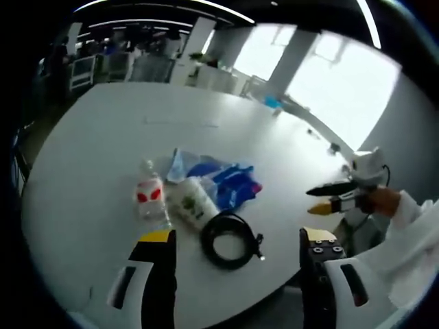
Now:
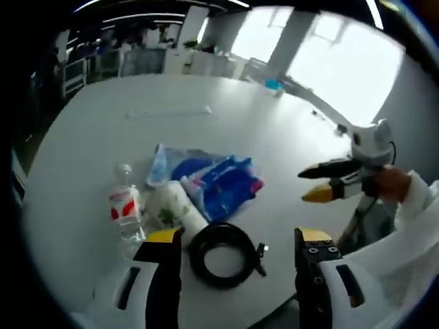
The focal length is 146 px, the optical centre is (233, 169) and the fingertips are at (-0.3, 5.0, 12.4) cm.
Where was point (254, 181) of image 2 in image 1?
[255, 184]
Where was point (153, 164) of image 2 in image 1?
[173, 164]
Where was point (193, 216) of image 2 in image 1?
[209, 205]
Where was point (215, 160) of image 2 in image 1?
[223, 165]
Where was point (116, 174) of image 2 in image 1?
[141, 168]
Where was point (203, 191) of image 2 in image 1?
[216, 187]
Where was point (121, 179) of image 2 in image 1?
[145, 172]
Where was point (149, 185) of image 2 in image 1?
[169, 180]
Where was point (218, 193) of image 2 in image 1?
[226, 191]
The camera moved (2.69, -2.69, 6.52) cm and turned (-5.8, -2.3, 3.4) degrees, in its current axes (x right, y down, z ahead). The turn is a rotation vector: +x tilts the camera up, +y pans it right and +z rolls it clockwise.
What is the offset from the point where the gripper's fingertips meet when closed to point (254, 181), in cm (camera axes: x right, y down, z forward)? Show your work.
In image 1: (255, 184)
Lens distortion: small
With the camera's turn undone = (255, 184) rotated by (5.8, 2.3, -3.4) degrees = (261, 168)
Parallax in y = 168 − 181 = -13 px
Pixels from centre = 168 − 169 = -1 px
Depth = (focal length × move down − pixels from centre × move ahead) ÷ parallax = (146 × (-2.69) − (-1) × 6.52) ÷ (-13) = (-392.74 − (-6.52)) ÷ (-13) = -386.22 ÷ (-13) = 29.7 cm
Right of the camera = (x − centre x) × depth ÷ focal length = (254 − 233) × 29.7 ÷ 146 = 4.3 cm
Down from the camera = (y − centre y) × depth ÷ focal length = (181 − 169) × 29.7 ÷ 146 = 2.4 cm
From the fingertips = (right, down, depth) − fingertips = (4.3, 2.4, 29.7) − (-0.3, 5.0, 12.4) = (4.6, -2.6, 17.3) cm
Between the fingers? no
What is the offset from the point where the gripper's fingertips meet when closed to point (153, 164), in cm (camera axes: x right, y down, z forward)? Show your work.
In image 1: (173, 164)
Lens distortion: too large to triangulate
Estimated depth ≈ 25.3 cm
Right of the camera ≈ -15.5 cm
Down from the camera ≈ -0.8 cm
From the fingertips = (right, down, depth) − fingertips = (-15.5, -0.8, 25.3) − (-0.3, 5.0, 12.4) = (-15.2, -5.8, 12.9) cm
Between the fingers? no
